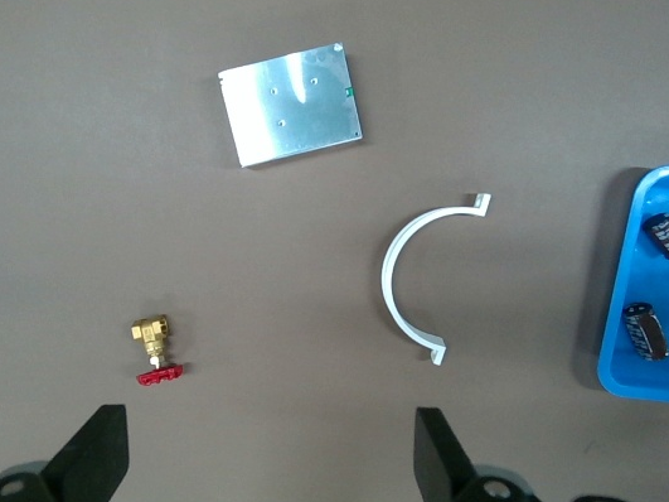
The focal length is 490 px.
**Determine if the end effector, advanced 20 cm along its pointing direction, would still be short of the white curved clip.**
Yes

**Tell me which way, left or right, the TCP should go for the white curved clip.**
Right

